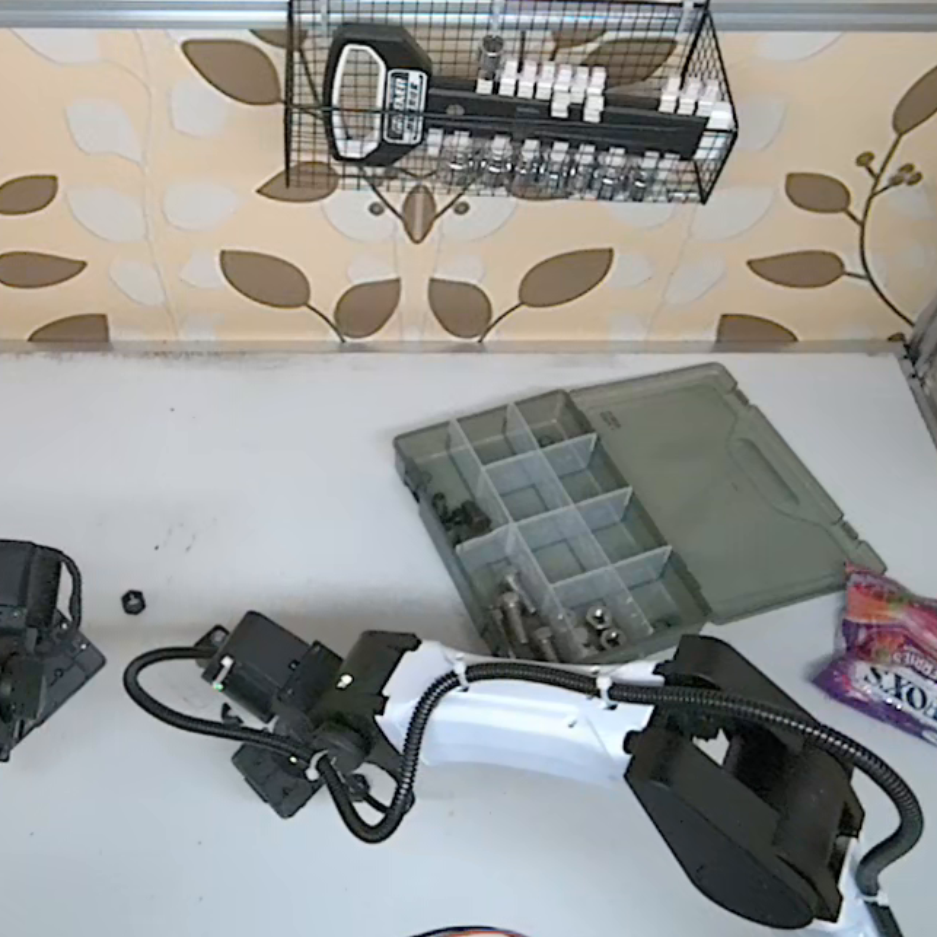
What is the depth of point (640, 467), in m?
1.126
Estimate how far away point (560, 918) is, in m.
0.839
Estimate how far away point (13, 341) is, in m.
1.273
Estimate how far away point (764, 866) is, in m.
0.511
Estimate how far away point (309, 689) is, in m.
0.727
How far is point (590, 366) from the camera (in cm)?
121.4
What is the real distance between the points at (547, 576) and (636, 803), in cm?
45.2
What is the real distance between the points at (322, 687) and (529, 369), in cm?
61.5
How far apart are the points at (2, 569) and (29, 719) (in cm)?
9.8
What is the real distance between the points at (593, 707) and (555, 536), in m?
0.506
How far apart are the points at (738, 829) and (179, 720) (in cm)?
35.4
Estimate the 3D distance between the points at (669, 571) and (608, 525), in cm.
8.2
